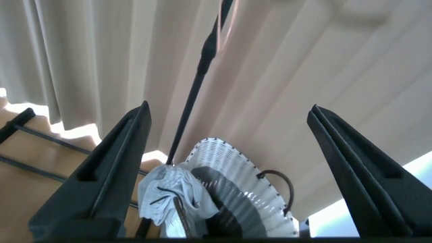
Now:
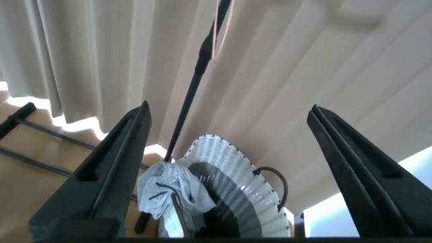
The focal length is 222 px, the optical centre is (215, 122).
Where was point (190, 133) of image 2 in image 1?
[191, 138]
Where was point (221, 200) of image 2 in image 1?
[224, 206]
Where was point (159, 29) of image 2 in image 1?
[160, 31]
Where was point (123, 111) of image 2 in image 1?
[122, 114]
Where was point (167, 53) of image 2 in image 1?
[167, 56]
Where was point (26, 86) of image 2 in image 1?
[25, 92]
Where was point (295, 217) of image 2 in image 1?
[300, 223]
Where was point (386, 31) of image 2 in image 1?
[389, 29]
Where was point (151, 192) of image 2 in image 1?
[152, 196]
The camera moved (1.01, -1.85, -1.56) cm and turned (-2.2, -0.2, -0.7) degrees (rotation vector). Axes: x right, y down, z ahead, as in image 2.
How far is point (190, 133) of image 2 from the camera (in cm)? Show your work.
In image 1: (191, 138)
Lens distortion: small
Corrected for the turn = (191, 138) rotated by (2.2, 0.2, 0.7) degrees = (192, 129)
Parallax in y = 129 − 133 = -4 px, too small to triangulate
Depth by eye ≈ 104.2 cm
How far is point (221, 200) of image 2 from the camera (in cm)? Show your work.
In image 1: (224, 206)
Lens distortion: small
Corrected for the turn = (224, 206) rotated by (2.2, 0.2, 0.7) degrees = (224, 197)
Parallax in x = 224 − 221 = 3 px, too small to triangulate
Depth by eye ≈ 93.6 cm
